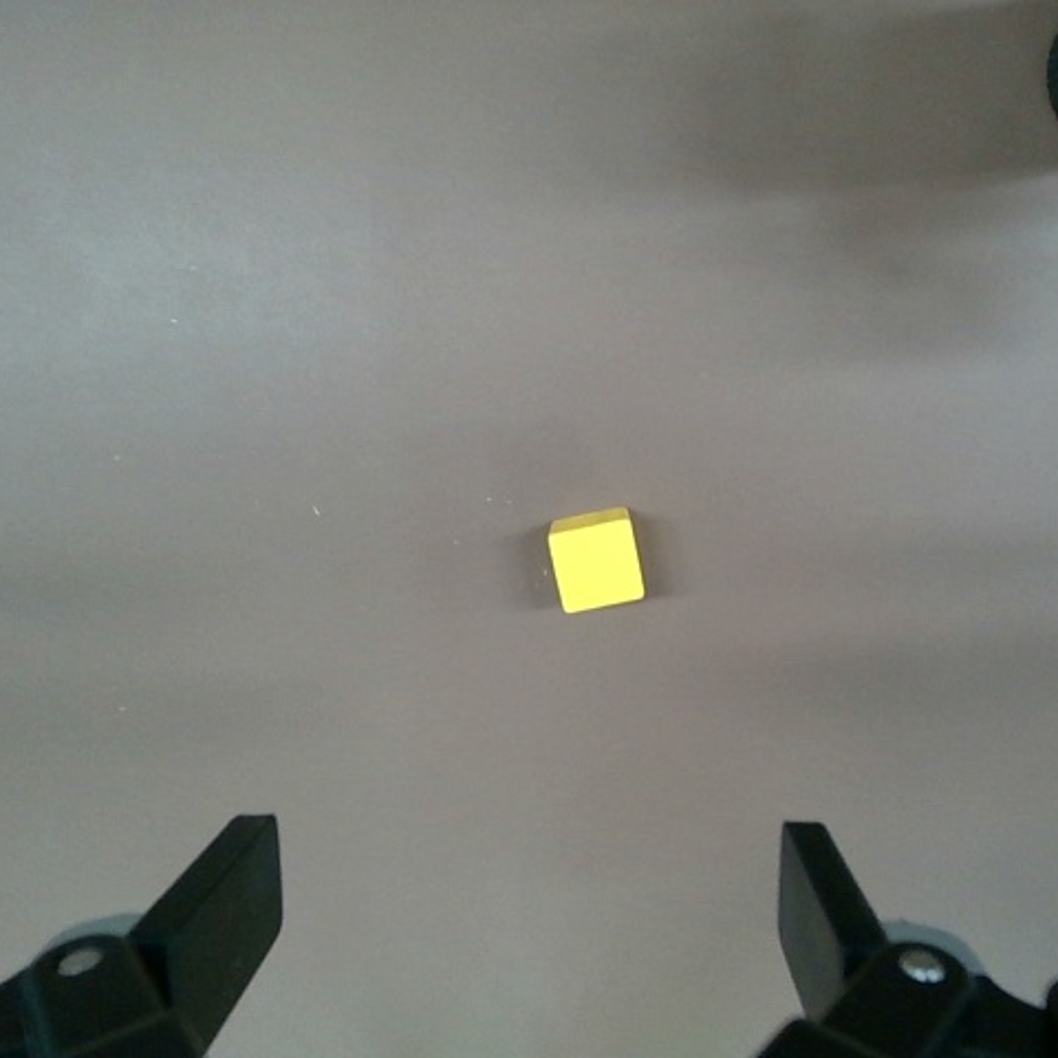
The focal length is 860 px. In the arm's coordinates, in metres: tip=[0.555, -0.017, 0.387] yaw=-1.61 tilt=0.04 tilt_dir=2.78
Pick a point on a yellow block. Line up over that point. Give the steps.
Yellow block: pixel (591, 545)
Spot straight below the gripper: (577, 543)
Offset right in the image ≈ 0.009 m
Offset up in the image ≈ -0.002 m
Image right, in the arm's axes = (cos(yaw), sin(yaw)) = (cos(-1.61), sin(-1.61)) = (-0.039, -0.999)
Image up, in the arm's axes = (-sin(yaw), cos(yaw)) = (0.999, -0.039)
Move = offset right · image right + offset up · image up = 0.009 · (-0.039, -0.999) + (-0.002) · (0.999, -0.039) = (-0.002, -0.009) m
New position = tip + move = (0.555, -0.017) + (-0.002, -0.009) = (0.553, -0.026) m
Distance to move = √((-0.002)² + (-0.009)²) = 0.009 m
Lined up before moving (within 0.02 m)? 0.009 < 0.02, so yes
